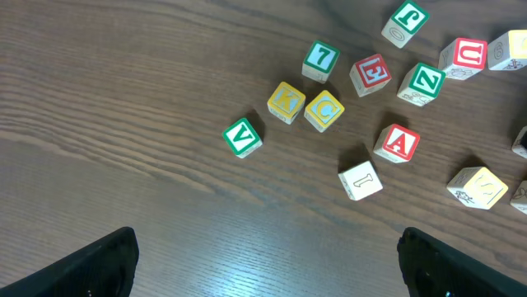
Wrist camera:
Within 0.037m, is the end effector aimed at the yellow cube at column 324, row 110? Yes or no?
no
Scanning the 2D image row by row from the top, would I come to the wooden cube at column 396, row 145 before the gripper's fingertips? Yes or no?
yes
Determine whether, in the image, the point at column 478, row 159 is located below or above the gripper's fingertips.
above
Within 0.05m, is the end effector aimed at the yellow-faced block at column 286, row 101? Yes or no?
yes
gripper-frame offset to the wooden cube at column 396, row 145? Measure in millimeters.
right by 129mm; down by 40mm; forward by 167mm
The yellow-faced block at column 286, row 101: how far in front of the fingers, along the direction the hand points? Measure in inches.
7.8in
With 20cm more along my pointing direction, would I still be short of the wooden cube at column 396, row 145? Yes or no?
no
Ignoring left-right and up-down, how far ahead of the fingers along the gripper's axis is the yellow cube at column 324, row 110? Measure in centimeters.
19.1cm
